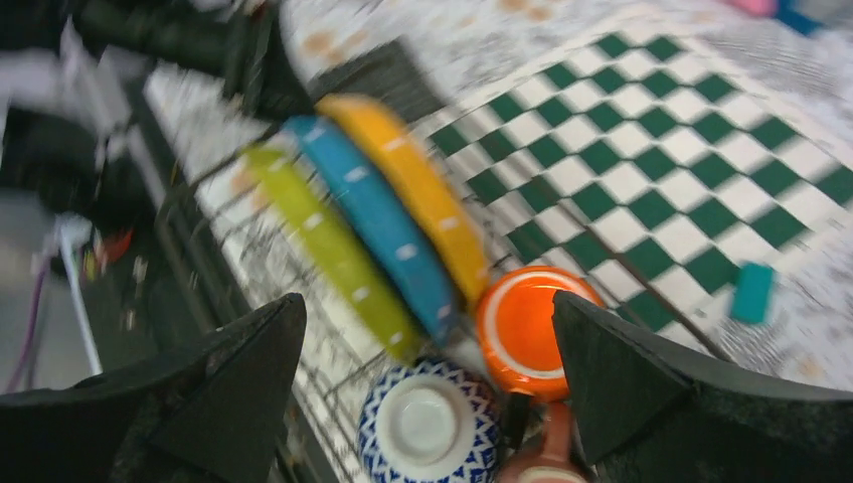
Prompt: Pushing it toward the image centre, which direction does the chessboard at <629, 140> go: left or right?
Response: left

Prompt: If the goal is to get the chessboard at <629, 140> nearer the photo's vertical midline, should I tap its right or left side?
Response: right

